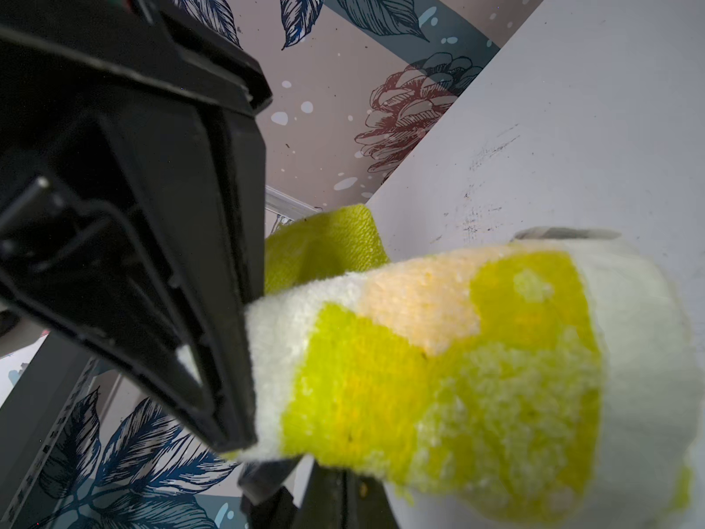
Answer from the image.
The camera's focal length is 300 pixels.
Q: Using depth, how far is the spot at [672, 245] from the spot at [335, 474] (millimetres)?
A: 238 millimetres.
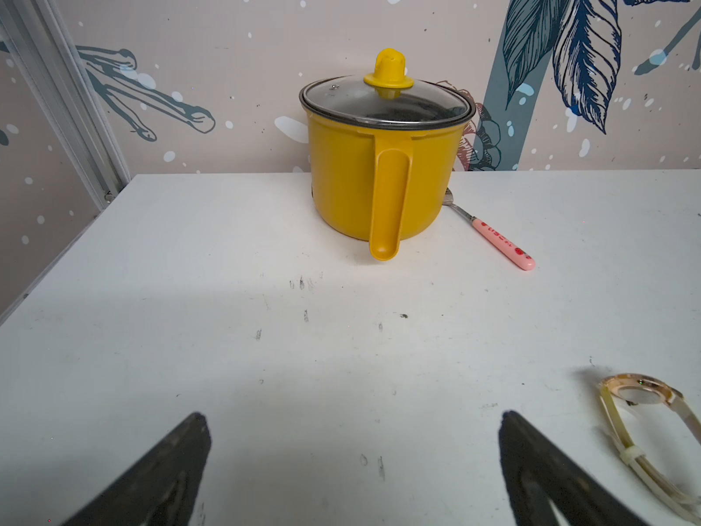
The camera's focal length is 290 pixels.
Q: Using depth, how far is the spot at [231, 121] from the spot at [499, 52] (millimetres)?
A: 382 millimetres.
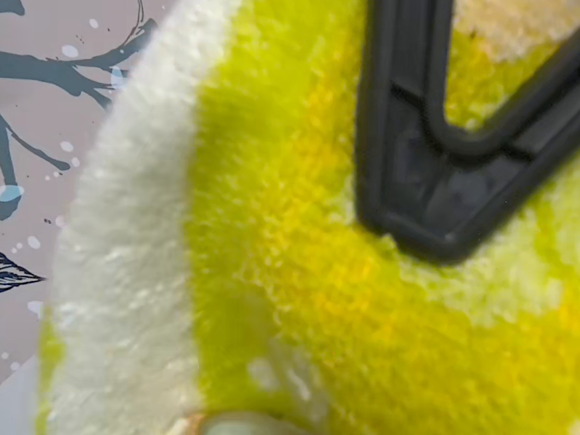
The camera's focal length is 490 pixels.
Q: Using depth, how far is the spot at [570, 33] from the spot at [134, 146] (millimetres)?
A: 62 millimetres.
